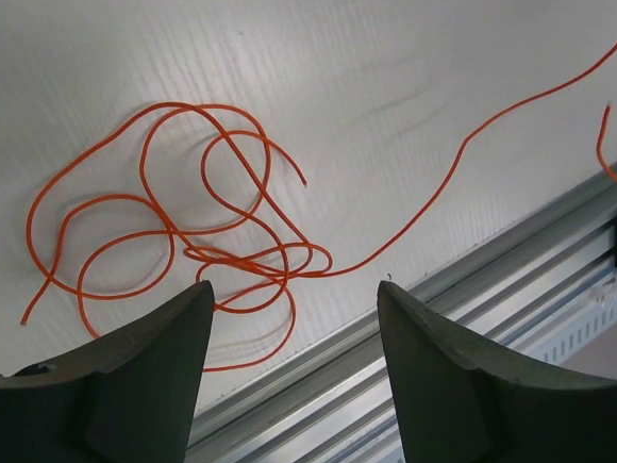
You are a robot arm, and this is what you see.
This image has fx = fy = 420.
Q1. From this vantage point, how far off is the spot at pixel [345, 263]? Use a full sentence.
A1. Looking through the camera, the spot at pixel [345, 263] is about 25cm away.

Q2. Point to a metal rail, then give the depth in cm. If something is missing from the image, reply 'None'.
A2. [487, 311], 32cm

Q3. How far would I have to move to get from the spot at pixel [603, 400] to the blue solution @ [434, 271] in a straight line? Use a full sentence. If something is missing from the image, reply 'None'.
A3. None

